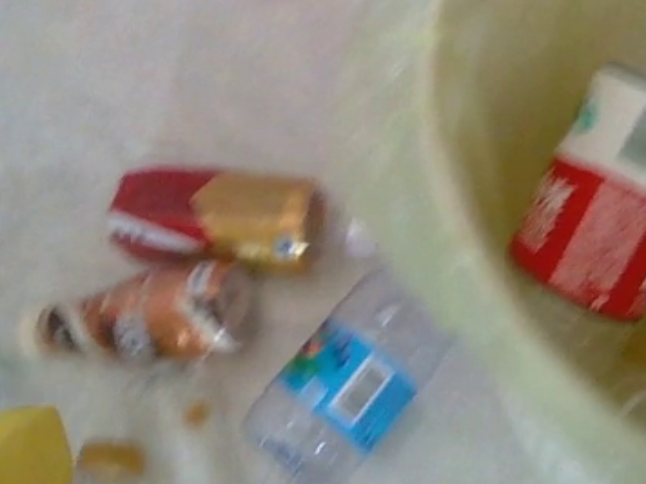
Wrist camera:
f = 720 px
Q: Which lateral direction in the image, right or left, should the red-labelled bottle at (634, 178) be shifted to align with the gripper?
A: Left.
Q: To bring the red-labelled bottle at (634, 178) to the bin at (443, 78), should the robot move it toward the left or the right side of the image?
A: Left.
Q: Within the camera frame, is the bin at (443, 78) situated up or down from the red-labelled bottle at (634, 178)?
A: Up.
